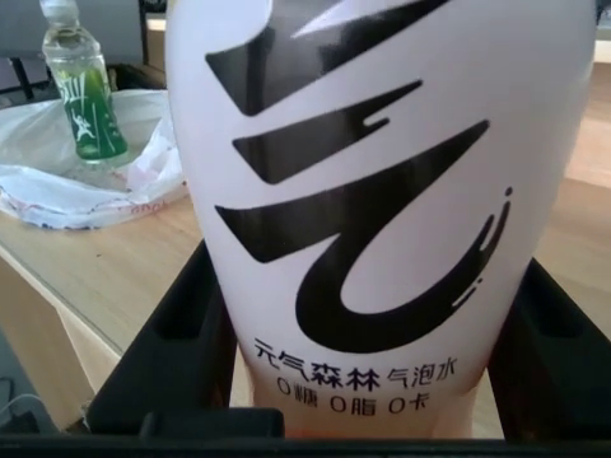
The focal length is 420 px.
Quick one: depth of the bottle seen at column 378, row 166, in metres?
approximately 0.055 m
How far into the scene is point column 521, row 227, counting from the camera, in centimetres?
approximately 6.5 cm
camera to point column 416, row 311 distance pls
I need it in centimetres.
approximately 6.8 cm
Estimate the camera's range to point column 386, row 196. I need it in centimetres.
approximately 5.7 cm
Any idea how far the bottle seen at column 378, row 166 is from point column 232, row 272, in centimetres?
approximately 3.5 cm
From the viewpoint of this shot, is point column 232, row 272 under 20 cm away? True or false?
true
